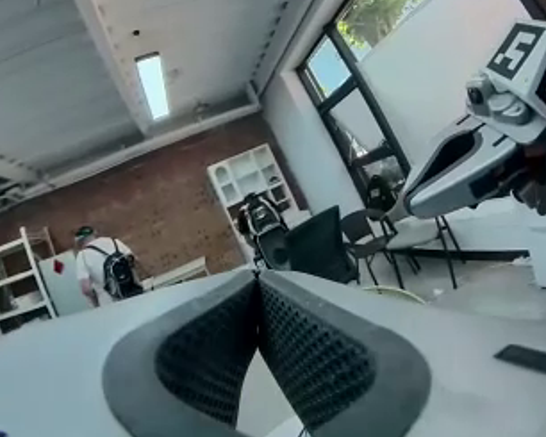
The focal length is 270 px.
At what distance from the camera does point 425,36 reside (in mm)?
1849

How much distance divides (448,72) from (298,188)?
3.245 metres

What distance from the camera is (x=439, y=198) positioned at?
213 mm

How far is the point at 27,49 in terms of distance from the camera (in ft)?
4.483

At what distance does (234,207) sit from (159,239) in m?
1.331

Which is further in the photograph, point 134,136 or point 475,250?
point 134,136

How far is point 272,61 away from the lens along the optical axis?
3370 millimetres

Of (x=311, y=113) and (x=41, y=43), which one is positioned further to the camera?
(x=311, y=113)

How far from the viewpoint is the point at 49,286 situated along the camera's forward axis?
10.500 ft

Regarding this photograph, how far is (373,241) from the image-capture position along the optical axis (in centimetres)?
289.1

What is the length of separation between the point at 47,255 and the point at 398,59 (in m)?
5.597

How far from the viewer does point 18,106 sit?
194.6 centimetres

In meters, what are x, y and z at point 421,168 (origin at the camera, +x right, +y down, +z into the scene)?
(0.144, -0.042, 0.241)

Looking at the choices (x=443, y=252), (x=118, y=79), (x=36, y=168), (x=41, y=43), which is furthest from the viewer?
(x=36, y=168)

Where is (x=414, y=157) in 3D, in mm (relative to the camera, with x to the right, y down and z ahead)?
(1624, -619, 2836)

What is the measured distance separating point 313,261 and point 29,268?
4.426m

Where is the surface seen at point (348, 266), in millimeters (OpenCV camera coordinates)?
(636, 421, 2320)

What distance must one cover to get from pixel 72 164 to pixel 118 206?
3.640ft

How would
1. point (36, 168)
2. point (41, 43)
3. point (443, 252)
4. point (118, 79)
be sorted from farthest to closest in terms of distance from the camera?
point (36, 168) → point (443, 252) → point (118, 79) → point (41, 43)

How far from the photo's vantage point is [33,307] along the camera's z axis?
10.232 ft

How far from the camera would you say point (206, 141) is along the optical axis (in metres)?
4.391

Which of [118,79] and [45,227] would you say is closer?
[118,79]

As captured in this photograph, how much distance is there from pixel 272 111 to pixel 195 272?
9.457ft
